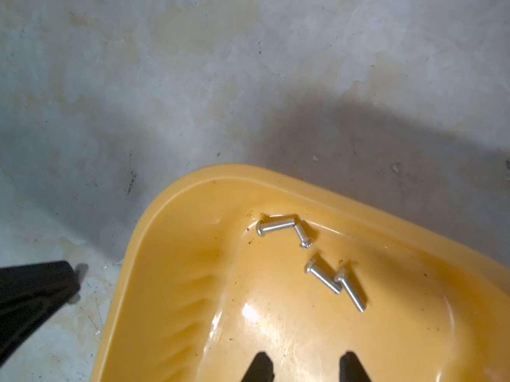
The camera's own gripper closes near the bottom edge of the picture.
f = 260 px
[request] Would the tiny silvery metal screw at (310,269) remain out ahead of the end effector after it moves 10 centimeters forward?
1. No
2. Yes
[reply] 1
